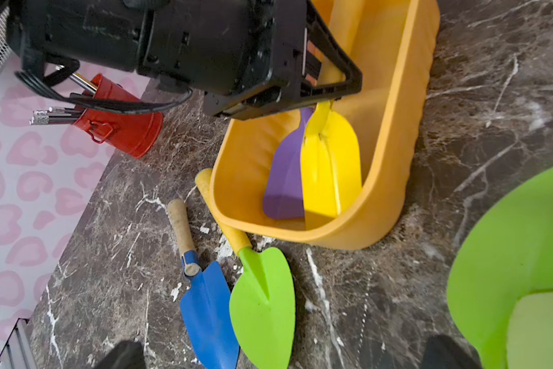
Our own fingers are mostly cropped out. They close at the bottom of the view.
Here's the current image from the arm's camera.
- sideways offset of the purple shovel at (282, 196) from fingertips: right: 0.3 cm
- the yellow shovel at (329, 150) horizontal offset from tool tip: right: 3.7 cm
- jaw tips to the yellow shovel at (329, 150) forward along the approach axis: 16.6 cm
